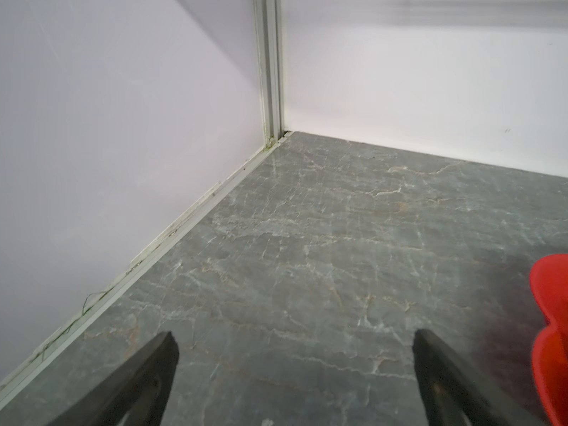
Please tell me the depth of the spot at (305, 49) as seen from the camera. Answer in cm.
Looks like 41.8 cm.
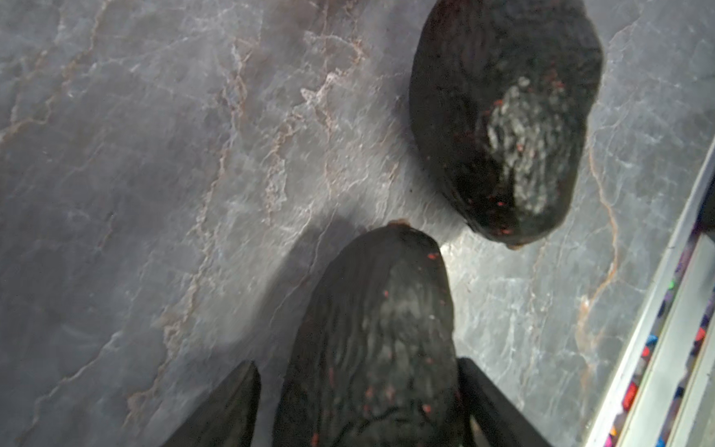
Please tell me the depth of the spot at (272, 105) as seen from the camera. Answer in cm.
Looks like 11.4 cm.
